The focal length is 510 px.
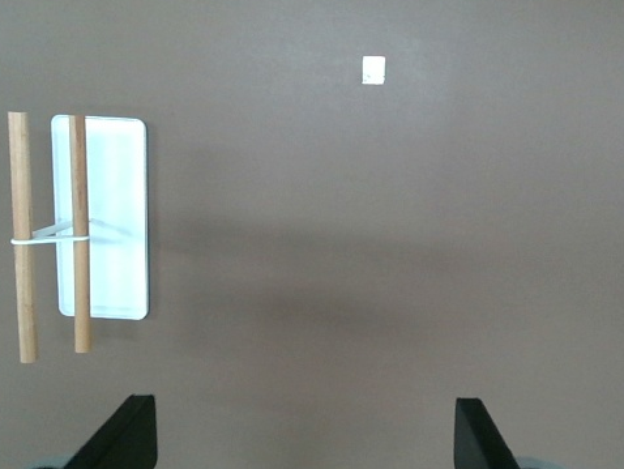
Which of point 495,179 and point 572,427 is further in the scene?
point 572,427

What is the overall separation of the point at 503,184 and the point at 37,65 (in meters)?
0.550

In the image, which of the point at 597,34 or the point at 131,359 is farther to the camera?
the point at 131,359

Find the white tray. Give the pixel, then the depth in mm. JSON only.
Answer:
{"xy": [101, 217], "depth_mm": 608}

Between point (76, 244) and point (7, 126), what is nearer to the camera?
point (76, 244)

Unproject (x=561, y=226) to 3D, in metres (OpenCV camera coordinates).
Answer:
(0.297, -0.009, 0.584)

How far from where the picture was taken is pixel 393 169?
581 millimetres

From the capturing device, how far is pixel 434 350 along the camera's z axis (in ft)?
2.047

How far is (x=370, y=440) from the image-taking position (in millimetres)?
654

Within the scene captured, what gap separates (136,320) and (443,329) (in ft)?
1.236

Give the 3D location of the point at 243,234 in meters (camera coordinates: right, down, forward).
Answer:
(-0.081, -0.001, 0.607)

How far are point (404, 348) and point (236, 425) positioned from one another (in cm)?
23.5

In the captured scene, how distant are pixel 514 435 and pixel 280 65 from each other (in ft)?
1.779

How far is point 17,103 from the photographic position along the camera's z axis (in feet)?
1.931

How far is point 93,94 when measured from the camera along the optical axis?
582 mm

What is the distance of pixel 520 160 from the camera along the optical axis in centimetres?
57.1

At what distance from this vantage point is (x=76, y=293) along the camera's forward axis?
52.1 centimetres

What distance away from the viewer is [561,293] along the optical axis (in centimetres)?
60.1
